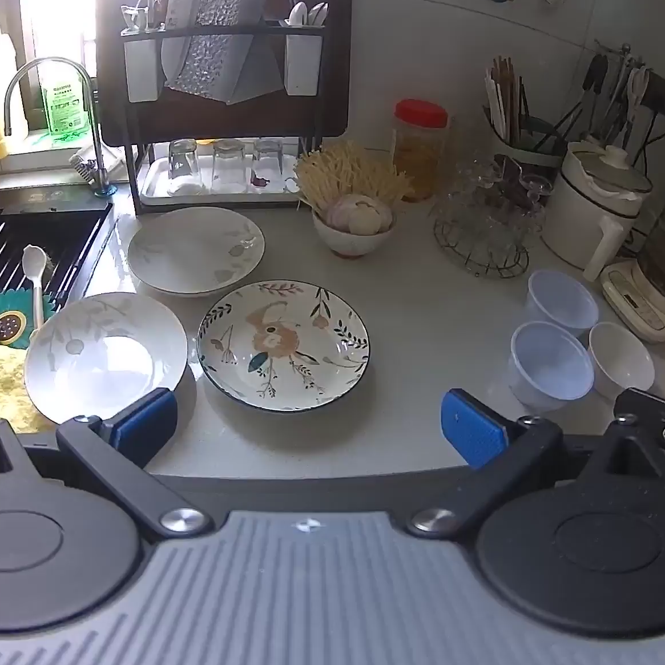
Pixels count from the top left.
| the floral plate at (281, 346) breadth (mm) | 182 |
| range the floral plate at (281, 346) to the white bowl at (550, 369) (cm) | 34.4 |
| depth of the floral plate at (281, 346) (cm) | 47.0 |
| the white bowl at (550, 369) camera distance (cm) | 48.5 |
